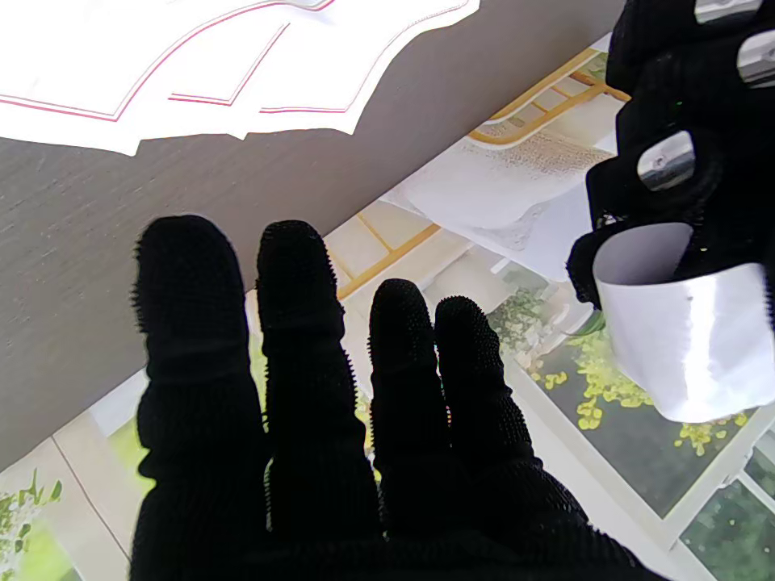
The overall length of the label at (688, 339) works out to 4.3 cm.
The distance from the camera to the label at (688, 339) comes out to 8.4 cm.
